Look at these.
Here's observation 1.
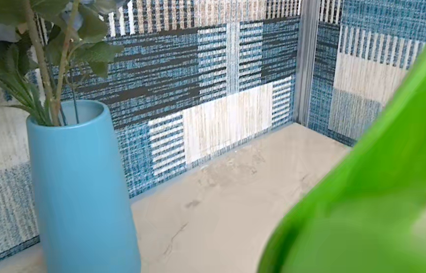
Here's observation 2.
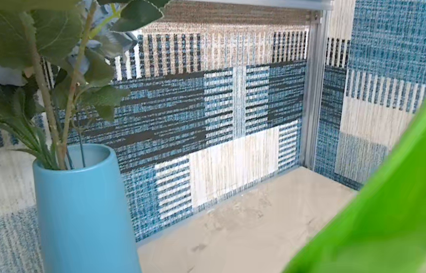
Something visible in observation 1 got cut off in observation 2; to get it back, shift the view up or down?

down

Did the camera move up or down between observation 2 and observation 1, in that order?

down

